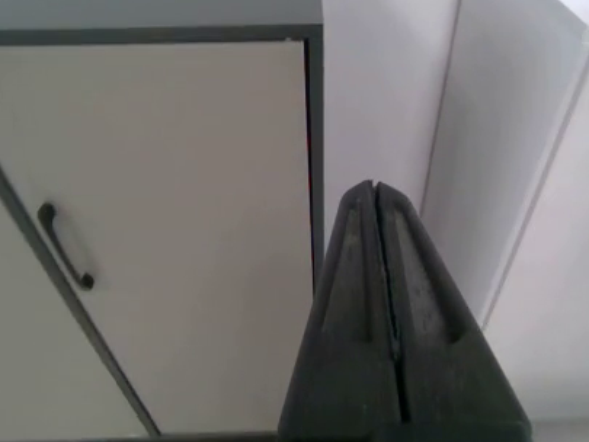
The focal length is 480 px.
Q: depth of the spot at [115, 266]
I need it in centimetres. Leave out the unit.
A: 42.9
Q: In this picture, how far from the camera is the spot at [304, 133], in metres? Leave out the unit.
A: 0.317
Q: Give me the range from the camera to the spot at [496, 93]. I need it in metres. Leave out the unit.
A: 0.417
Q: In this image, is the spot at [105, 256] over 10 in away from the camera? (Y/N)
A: Y.
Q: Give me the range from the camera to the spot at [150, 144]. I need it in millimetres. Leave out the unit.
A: 334
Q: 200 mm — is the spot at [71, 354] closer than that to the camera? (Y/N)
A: N.
